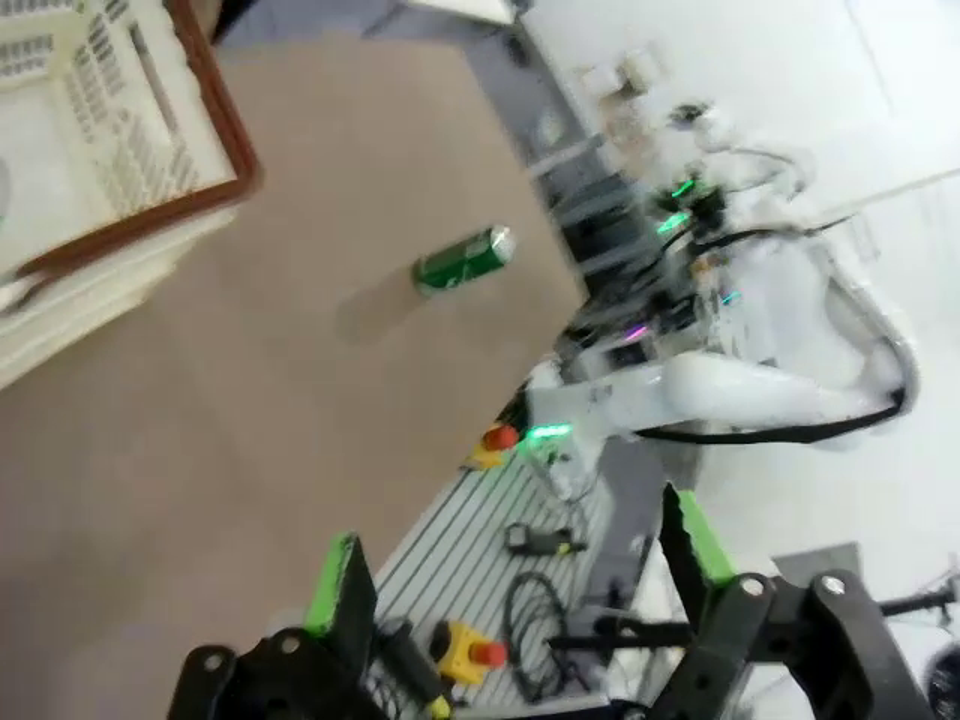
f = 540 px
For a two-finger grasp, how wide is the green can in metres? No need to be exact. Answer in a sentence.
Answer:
To grasp the green can, the gripper must open about 0.05 m.
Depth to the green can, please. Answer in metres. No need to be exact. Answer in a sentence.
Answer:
The image puts the green can at a depth of 0.62 m.
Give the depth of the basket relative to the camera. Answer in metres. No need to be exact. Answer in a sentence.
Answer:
The basket has a depth from the camera of 0.32 m.
